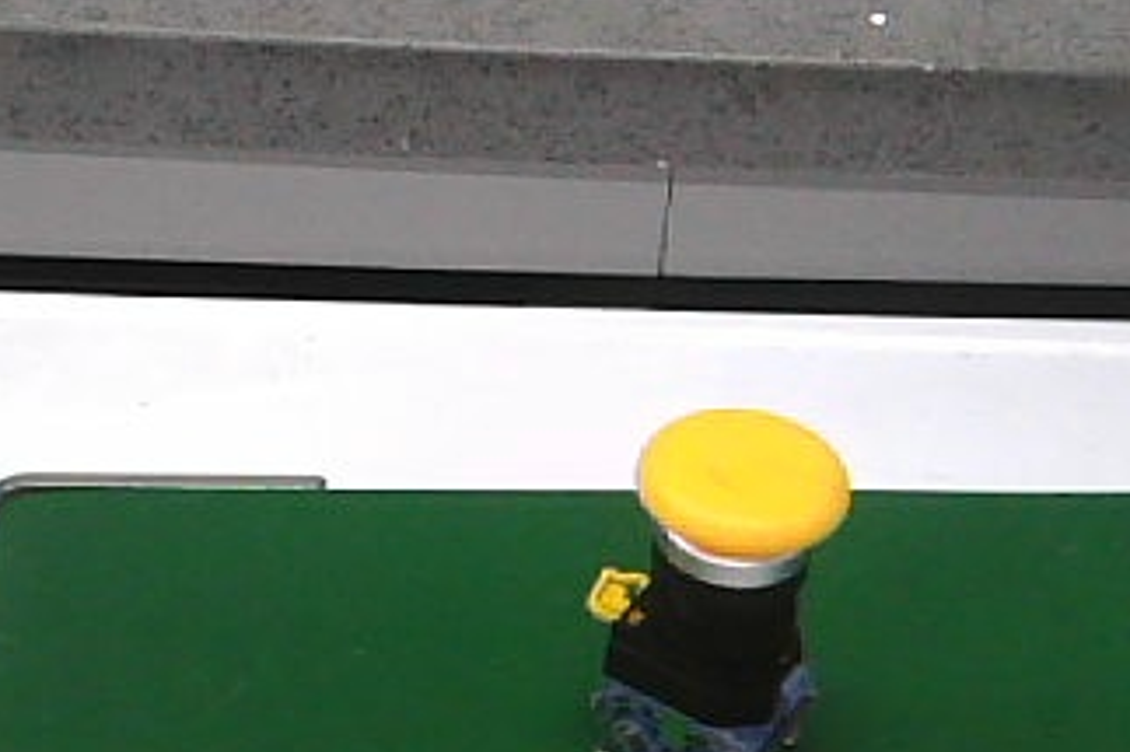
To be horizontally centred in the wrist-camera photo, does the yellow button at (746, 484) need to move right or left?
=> left
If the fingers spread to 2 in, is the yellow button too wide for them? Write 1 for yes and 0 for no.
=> 0
